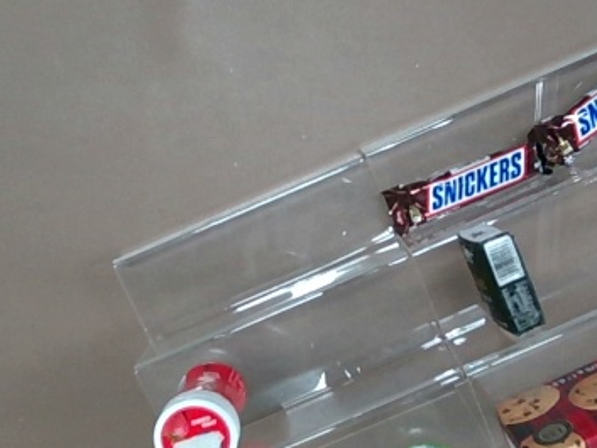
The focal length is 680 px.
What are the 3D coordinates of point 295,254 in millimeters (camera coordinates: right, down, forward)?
(-2, 26, 577)

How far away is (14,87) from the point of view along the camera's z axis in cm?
57.0

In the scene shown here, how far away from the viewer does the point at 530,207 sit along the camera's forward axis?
1.859 feet

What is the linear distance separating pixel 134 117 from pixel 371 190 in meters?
0.205

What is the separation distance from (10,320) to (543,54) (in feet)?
1.652

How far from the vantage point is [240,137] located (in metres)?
0.570

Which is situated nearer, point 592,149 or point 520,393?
point 520,393

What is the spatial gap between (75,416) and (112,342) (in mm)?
74

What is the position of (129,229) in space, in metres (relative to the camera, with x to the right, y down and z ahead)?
(-0.142, 0.005, 0.578)

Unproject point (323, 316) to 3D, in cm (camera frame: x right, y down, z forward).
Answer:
(2.2, 8.1, 58.3)

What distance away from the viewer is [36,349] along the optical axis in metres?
0.590

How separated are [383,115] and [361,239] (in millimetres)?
106

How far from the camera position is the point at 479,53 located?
1.841ft

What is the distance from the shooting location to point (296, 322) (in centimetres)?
58.3

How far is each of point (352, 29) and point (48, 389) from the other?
401 millimetres

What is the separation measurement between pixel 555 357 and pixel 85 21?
0.447 metres

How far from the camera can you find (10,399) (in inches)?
23.39

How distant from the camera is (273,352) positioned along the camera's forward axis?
0.587m

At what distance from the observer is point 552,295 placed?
576mm

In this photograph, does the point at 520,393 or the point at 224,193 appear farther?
the point at 224,193

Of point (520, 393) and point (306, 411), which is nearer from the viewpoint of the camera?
point (520, 393)
